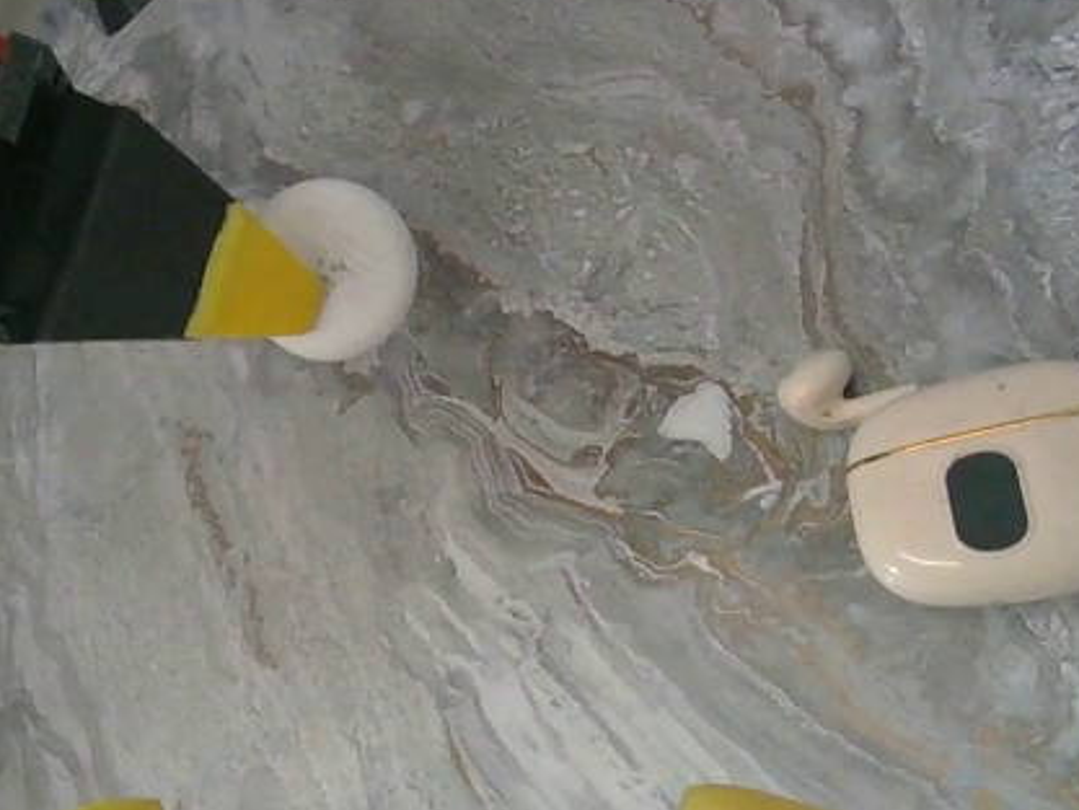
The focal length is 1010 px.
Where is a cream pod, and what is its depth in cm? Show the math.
Pixel: (1005, 485)
Endpoints: (967, 603), (977, 376)
Size in pixels = √((977 − 967)² + (603 − 376)²) = 227 px
Physical size ≈ 4.4 cm
Distance from the camera = focal length × physical size / size in pixels = 1010 × 4.4 / 227 = 19.6 cm
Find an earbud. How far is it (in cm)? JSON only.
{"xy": [813, 399], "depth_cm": 23.0}
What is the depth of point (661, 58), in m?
0.301
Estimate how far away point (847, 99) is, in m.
0.256
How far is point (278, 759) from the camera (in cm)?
32.3
